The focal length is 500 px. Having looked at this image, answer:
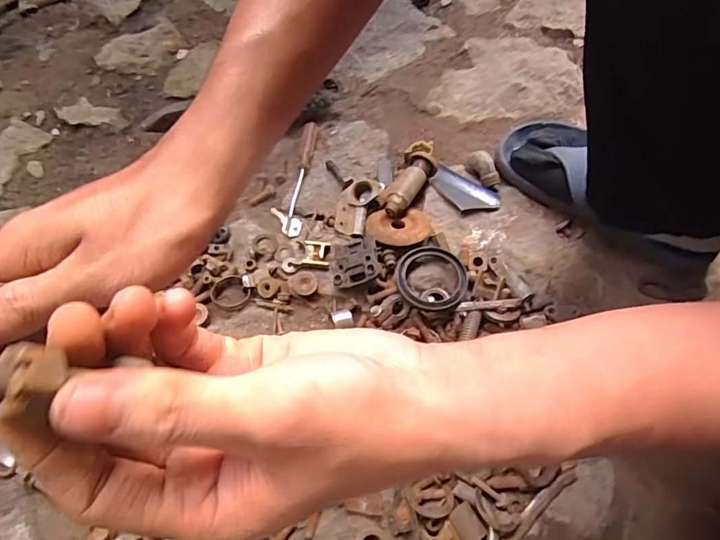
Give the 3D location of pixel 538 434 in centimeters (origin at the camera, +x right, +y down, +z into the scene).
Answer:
(6.6, 6.1, 19.0)

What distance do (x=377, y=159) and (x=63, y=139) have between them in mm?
383

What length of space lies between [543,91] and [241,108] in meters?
0.542

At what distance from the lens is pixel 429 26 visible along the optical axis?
706 mm

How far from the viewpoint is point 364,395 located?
157mm

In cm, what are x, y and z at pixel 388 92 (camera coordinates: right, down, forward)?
(3.8, -23.7, 66.6)

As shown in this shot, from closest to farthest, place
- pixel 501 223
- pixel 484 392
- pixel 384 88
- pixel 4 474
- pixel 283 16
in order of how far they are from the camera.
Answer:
pixel 484 392, pixel 283 16, pixel 4 474, pixel 501 223, pixel 384 88

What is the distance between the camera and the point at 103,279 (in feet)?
0.639

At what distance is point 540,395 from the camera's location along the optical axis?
0.643ft

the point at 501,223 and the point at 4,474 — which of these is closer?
the point at 4,474

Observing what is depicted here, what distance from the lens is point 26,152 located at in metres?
0.585

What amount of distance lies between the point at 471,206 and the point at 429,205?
47 millimetres

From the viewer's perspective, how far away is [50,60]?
67.3 cm

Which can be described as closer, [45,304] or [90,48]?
[45,304]

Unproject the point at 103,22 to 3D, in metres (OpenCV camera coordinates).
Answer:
(-0.359, -0.348, 0.694)

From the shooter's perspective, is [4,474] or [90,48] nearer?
[4,474]

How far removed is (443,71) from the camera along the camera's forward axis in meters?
0.674

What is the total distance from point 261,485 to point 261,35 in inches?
7.20

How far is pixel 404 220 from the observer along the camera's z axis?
1.866 ft

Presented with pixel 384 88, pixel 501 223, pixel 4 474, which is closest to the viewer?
pixel 4 474

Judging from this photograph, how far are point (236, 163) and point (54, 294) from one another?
90mm

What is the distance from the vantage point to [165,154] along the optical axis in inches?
8.63

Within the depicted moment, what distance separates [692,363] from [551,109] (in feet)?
1.658
